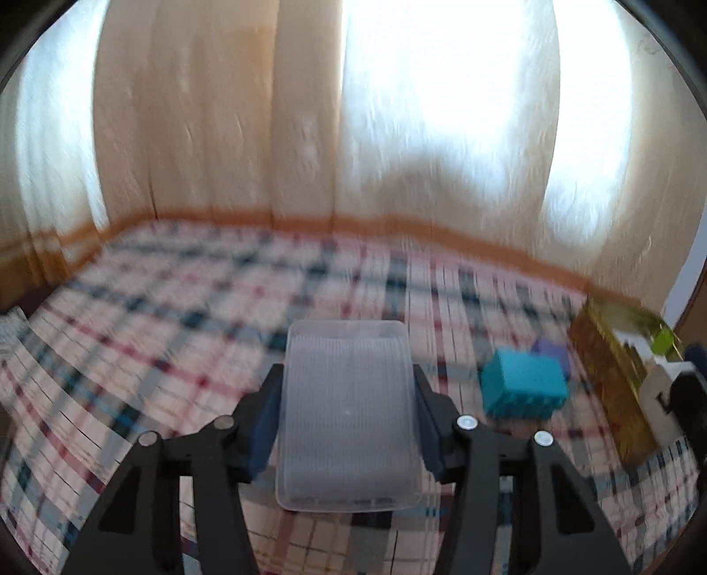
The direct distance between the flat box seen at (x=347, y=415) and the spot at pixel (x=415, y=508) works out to 8 cm.
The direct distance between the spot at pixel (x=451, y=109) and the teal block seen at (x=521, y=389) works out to 31 cm.
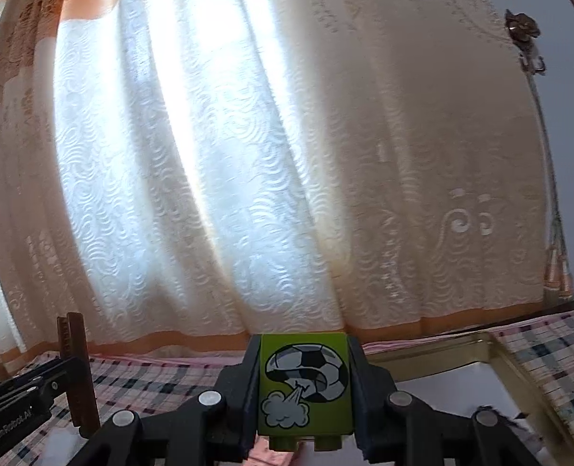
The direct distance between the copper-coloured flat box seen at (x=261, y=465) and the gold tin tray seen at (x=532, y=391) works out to 23 cm.
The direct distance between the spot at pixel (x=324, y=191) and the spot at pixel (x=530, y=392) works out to 31 cm.
